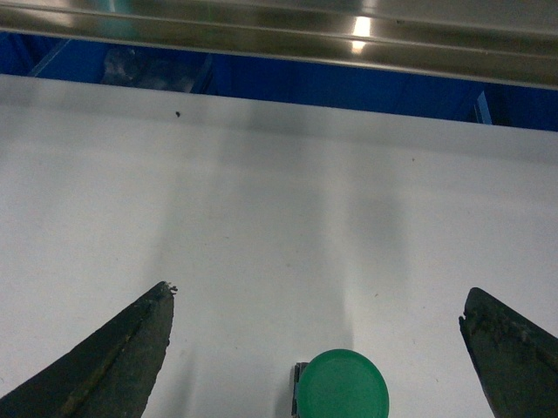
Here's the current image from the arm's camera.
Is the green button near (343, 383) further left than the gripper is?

Nope.

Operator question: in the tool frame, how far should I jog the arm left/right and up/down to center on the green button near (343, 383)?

It's 0.014 m right and 0.058 m down.

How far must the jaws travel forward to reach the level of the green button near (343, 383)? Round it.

1 centimeter.

